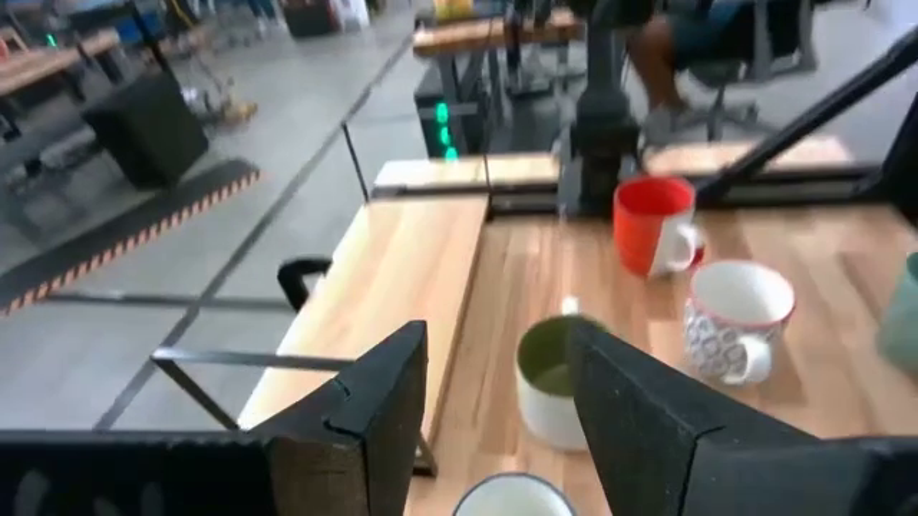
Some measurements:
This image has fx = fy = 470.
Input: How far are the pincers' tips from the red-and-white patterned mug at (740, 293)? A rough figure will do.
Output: 16 inches.
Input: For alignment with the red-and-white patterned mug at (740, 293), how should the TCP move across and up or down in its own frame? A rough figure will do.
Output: 10 inches to the right; 5 inches down.
